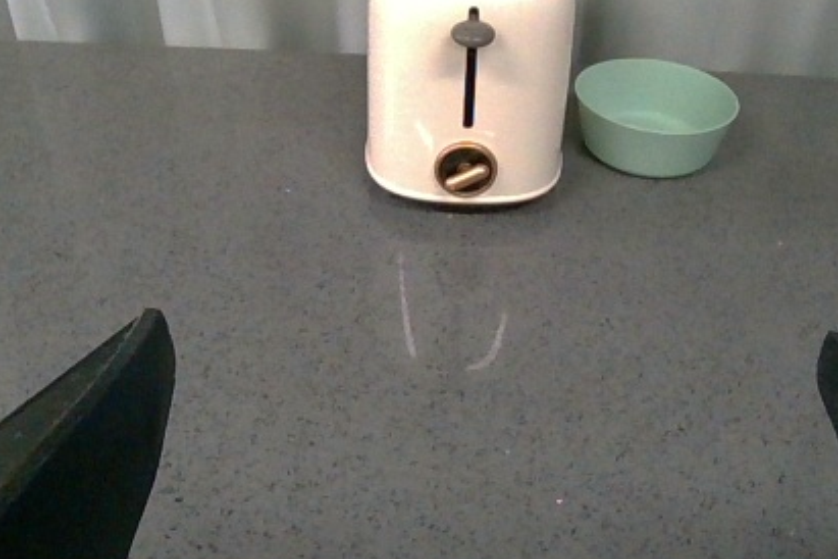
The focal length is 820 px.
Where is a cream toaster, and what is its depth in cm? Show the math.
Location: (469, 29)
Edge pixels: (367, 47), (569, 50)
Size in pixels = √((569 − 367)² + (50 − 47)²) = 202 px
Real size ≈ 12.5 cm
Distance = focal length × real size ÷ size in pixels = 820 × 12.5 ÷ 202 = 50.7 cm
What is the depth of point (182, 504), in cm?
35.8
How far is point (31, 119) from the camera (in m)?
0.67
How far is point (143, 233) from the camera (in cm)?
53.3
